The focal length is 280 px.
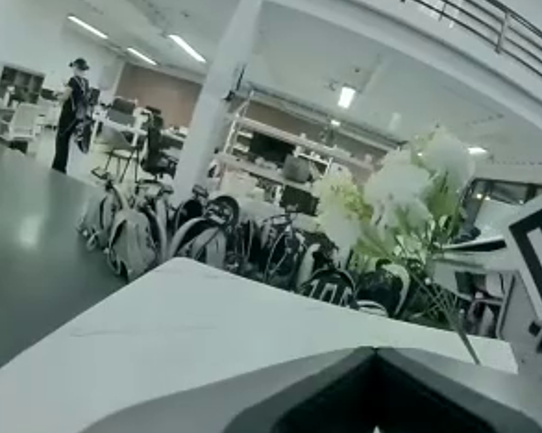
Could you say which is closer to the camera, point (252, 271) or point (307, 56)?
point (252, 271)

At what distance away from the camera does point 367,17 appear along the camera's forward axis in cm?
219.9

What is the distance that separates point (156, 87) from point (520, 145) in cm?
831.0

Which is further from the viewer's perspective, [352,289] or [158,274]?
[352,289]

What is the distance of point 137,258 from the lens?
1.562 metres

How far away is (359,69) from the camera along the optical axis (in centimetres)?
327.0

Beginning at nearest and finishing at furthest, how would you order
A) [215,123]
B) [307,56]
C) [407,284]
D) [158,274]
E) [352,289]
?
[158,274] → [352,289] → [407,284] → [215,123] → [307,56]

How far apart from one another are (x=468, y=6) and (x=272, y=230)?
10.725 ft

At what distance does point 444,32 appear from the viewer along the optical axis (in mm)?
2003

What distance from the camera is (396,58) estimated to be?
245.0cm

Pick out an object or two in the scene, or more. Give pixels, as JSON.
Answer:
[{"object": "flowers", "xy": [400, 195]}]

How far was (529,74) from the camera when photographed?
187.8 centimetres

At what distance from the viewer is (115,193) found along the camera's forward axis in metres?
1.887

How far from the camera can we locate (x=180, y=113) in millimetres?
7252

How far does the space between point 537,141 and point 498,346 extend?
3.777 metres

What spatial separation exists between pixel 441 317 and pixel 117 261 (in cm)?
242.7

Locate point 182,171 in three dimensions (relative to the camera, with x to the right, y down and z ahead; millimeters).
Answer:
(-835, -413, 2704)

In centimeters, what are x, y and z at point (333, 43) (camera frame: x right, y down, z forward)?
(59.2, -195.5, 280.6)
